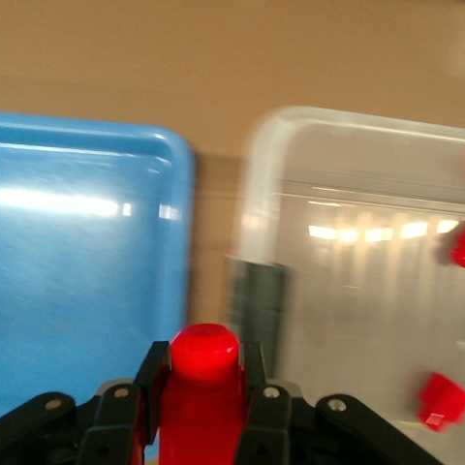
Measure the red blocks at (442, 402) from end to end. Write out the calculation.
Physical size ≈ 5.7 cm
Opposite edges: (427, 427), (455, 383)
Size in the image = √((455 - 427)² + (427 - 383)²) = 52 px
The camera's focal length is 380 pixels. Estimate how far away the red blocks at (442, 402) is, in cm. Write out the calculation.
Depth = focal length × physical size / size in the image = 380 × 5.7 / 52 = 41.7 cm
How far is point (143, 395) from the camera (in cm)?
12.3
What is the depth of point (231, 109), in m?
0.397
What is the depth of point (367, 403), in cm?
42.1
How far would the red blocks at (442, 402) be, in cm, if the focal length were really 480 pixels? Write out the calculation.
Depth = focal length × physical size / size in the image = 480 × 5.7 / 52 = 52.6 cm
